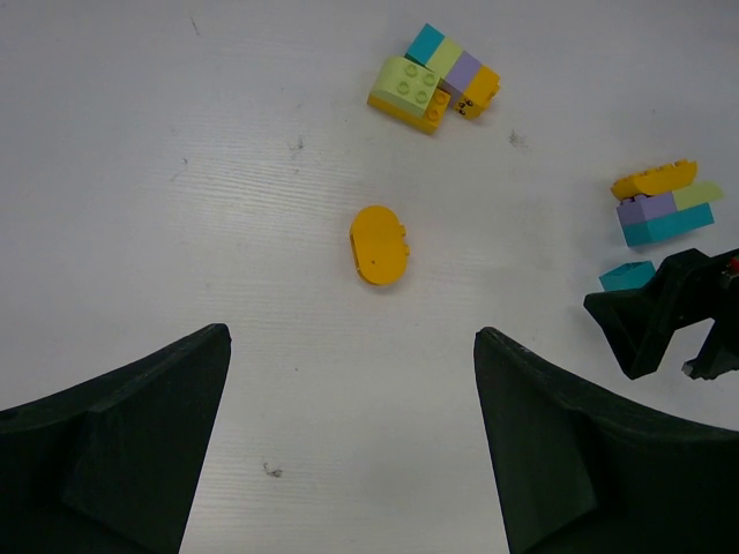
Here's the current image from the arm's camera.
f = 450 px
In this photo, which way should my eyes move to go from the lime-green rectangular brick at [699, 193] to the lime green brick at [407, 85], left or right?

left

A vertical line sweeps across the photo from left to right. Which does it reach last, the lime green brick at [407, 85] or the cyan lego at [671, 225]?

the cyan lego

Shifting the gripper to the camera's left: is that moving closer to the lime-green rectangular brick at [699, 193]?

no

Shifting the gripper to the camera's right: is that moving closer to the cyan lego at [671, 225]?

yes

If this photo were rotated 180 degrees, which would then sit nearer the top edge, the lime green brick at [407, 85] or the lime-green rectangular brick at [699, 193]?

the lime-green rectangular brick

